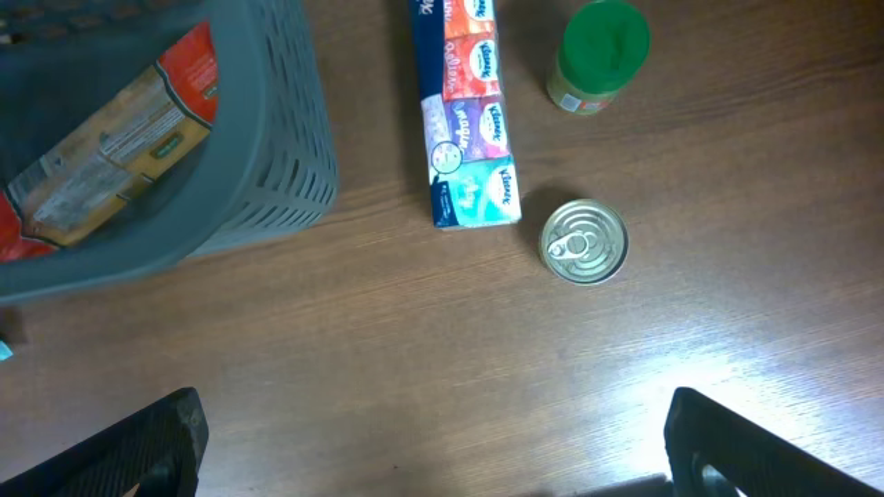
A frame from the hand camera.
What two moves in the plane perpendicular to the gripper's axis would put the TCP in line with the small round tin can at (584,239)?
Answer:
Right 0.127 m / down 0.087 m.
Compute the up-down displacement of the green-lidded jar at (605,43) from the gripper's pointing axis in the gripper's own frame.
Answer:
Up 0.072 m.
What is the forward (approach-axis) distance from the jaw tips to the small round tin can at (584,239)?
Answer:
0.292 m.
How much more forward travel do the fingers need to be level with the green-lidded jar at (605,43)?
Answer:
0.310 m.
